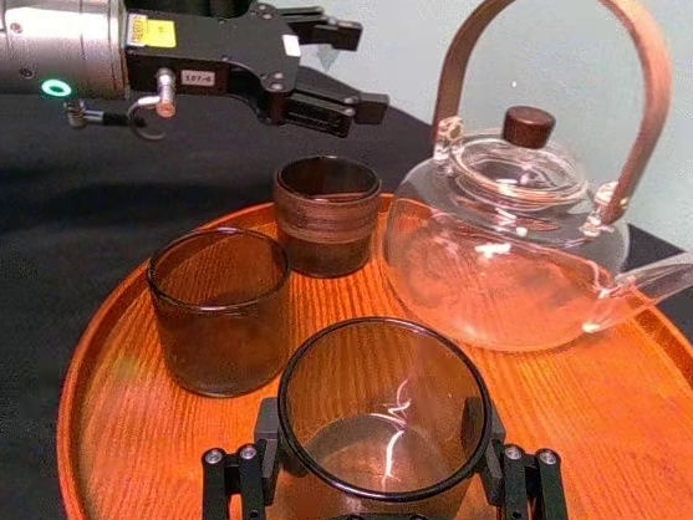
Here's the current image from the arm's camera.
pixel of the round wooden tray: (656, 394)
